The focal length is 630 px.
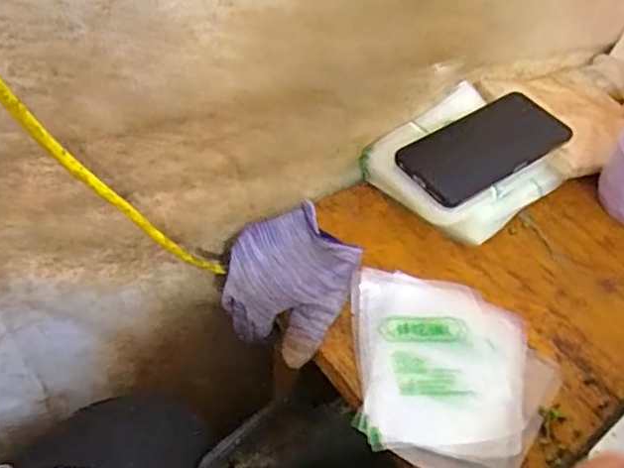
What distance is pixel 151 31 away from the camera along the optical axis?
37.2 centimetres

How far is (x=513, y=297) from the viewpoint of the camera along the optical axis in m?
0.541

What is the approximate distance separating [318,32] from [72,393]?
38.5 centimetres

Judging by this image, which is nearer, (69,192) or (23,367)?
(69,192)

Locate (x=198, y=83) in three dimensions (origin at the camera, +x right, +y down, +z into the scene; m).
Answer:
(-0.077, -0.103, 0.428)

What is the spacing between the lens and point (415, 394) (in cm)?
45.7

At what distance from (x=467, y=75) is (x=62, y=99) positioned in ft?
1.372

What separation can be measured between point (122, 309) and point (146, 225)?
0.136m

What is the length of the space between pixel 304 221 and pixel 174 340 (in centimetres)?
18.0

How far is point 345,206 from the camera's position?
1.945 ft

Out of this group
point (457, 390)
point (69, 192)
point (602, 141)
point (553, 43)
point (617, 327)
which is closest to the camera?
point (69, 192)

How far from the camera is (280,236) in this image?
539 millimetres

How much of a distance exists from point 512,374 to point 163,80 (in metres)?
0.330

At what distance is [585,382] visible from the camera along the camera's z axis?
1.600ft

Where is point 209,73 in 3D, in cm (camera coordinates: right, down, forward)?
(-7.0, -11.0, 42.9)

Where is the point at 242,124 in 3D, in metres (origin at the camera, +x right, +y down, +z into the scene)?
(-0.054, -0.085, 0.486)

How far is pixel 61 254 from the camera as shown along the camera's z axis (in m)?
0.450

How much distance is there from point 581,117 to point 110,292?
49.8 centimetres

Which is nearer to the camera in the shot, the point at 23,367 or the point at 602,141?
the point at 23,367

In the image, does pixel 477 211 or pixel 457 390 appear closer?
pixel 457 390

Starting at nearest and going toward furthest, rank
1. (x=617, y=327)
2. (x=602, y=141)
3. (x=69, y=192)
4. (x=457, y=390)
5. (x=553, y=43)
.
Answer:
(x=69, y=192) < (x=457, y=390) < (x=617, y=327) < (x=602, y=141) < (x=553, y=43)

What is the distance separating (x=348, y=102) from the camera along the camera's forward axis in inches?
21.71

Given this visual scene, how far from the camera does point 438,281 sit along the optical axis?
0.537 m
